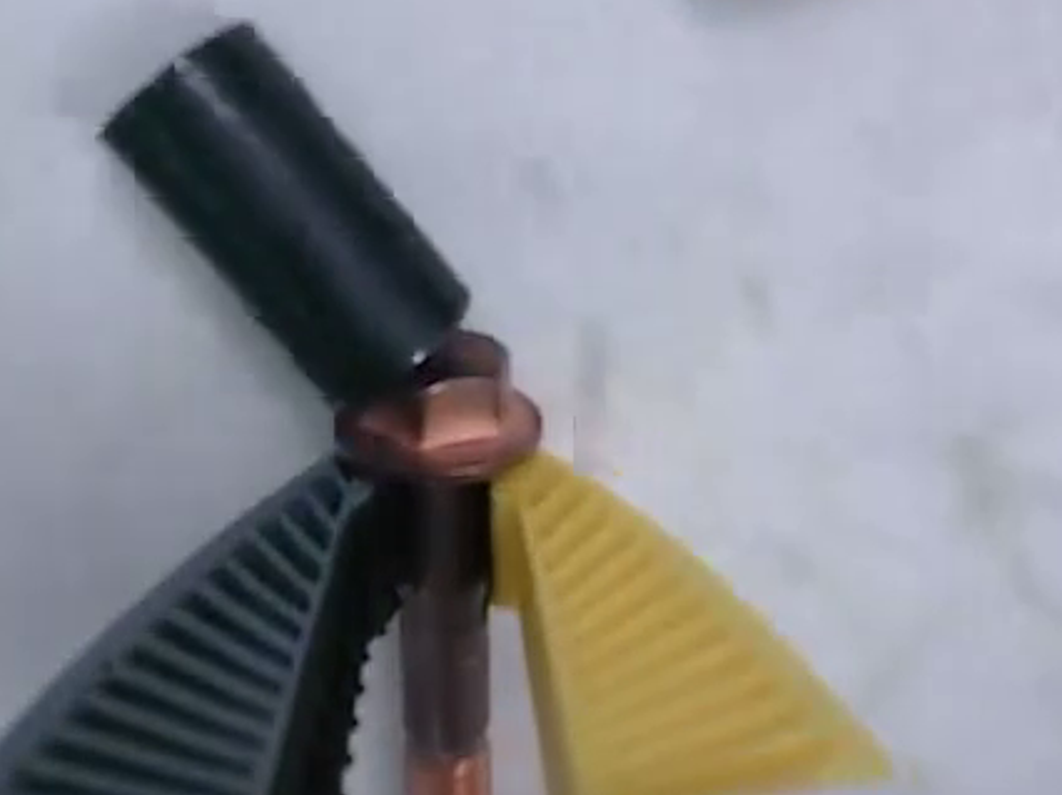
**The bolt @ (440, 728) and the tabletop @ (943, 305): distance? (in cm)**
around 7.2 cm

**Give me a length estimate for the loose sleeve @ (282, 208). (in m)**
around 0.038 m

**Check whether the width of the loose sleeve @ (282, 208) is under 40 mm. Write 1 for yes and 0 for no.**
1

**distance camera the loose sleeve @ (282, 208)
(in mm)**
around 111 mm

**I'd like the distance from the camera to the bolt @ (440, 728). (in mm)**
around 123 mm

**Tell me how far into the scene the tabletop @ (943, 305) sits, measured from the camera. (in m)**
around 0.123 m

